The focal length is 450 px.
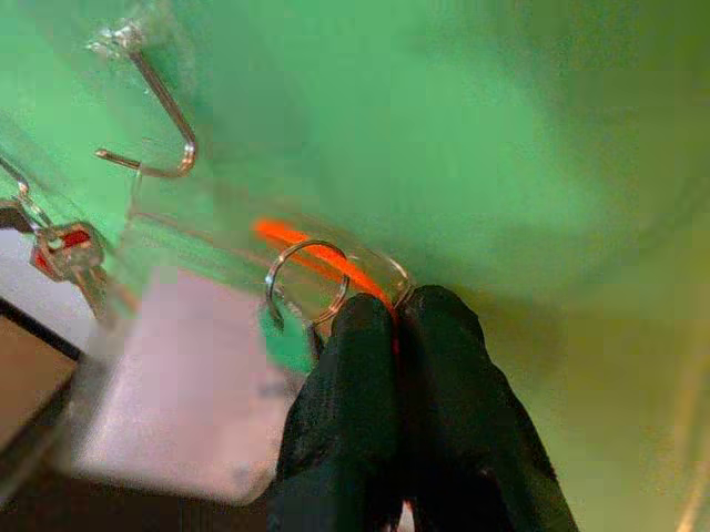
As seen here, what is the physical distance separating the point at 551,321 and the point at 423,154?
0.044 metres

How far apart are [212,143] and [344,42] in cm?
4.6

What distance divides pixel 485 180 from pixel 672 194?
27 mm

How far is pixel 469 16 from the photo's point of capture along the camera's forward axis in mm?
59

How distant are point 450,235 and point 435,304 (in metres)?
0.014

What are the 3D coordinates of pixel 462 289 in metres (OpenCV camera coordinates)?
(0.023, 0.006, 0.099)

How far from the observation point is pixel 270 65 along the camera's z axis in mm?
79

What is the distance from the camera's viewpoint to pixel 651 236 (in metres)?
0.070

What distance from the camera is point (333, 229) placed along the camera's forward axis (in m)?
0.105

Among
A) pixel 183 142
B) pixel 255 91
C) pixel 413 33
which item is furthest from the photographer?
pixel 183 142

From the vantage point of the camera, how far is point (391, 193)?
8.8 cm

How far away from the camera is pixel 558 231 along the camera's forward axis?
0.077m

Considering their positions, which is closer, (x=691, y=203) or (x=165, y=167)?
(x=691, y=203)

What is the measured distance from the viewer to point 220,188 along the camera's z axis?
115mm

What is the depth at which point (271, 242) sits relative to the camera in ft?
0.382

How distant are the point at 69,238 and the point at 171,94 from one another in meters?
0.127

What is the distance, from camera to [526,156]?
7.0 centimetres

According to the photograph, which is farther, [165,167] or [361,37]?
[165,167]

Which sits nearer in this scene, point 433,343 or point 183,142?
point 433,343

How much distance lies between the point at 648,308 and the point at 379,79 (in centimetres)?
6.1

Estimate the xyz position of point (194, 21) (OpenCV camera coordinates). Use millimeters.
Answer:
(-28, -42, 79)

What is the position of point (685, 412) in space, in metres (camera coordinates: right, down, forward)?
(0.067, 0.030, 0.091)

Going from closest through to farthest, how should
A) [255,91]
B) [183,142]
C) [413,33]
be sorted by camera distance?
[413,33], [255,91], [183,142]
